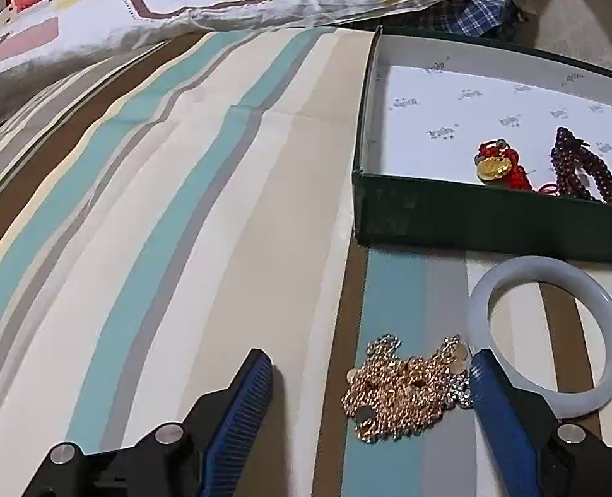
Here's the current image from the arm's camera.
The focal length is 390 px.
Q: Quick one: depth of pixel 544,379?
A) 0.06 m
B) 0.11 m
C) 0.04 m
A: B
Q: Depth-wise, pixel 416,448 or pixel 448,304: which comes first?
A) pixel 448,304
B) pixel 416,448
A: B
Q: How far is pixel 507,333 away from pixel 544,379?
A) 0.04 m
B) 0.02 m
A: B
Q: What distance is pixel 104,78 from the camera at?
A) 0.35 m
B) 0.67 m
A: A
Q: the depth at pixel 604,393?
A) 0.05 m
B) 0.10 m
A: B
